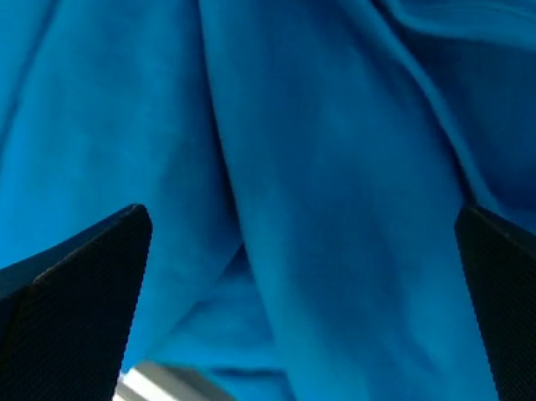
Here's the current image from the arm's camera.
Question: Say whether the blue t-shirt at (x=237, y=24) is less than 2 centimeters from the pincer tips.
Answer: Nope

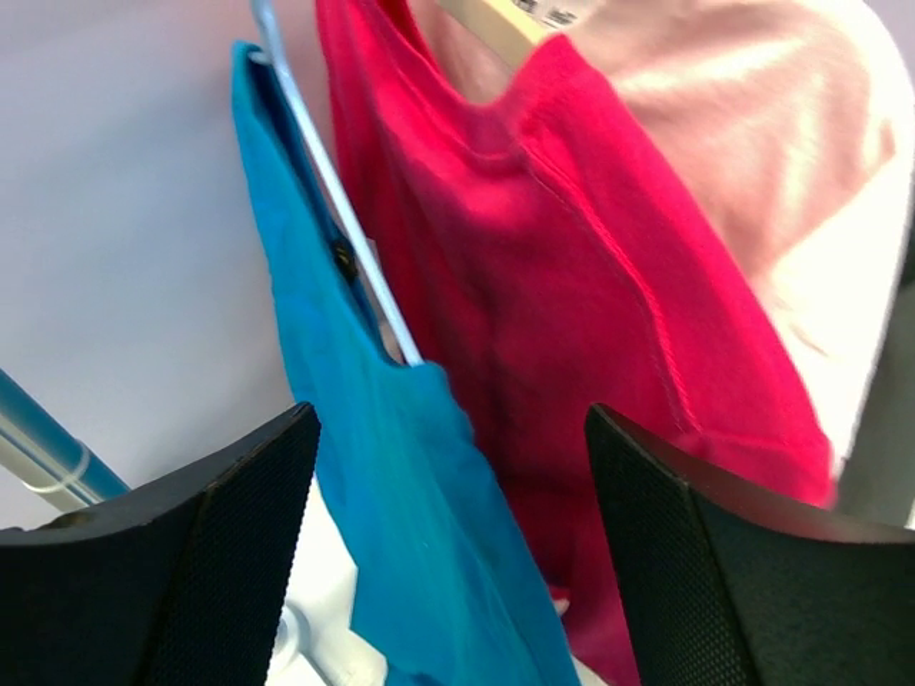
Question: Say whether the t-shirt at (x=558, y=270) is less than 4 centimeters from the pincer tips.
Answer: Nope

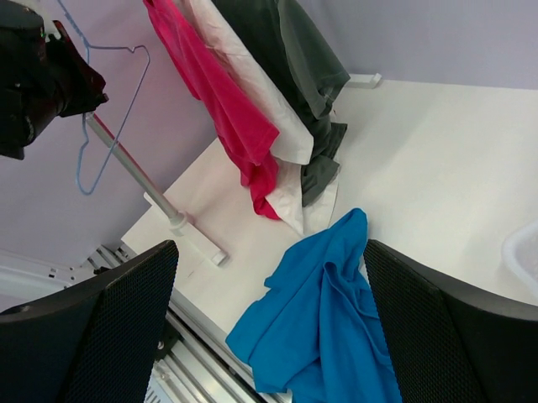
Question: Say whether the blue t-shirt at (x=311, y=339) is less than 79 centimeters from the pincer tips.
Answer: Yep

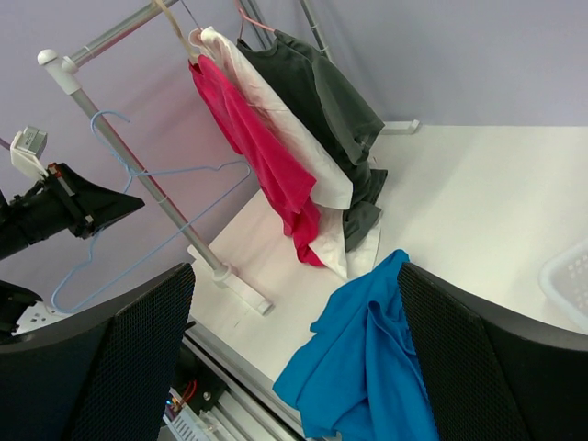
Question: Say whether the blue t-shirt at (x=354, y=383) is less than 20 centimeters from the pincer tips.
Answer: Nope

